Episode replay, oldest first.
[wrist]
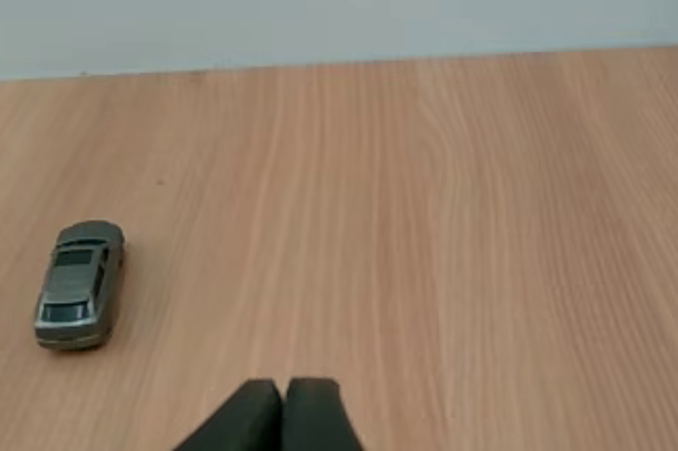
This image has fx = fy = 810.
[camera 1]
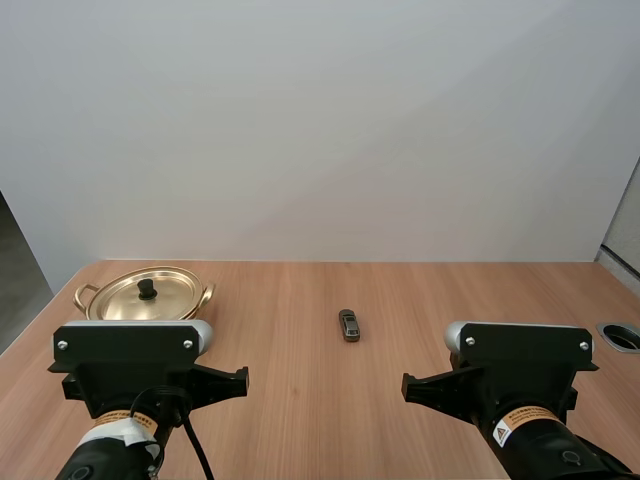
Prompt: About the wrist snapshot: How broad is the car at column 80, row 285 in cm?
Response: 2.8 cm

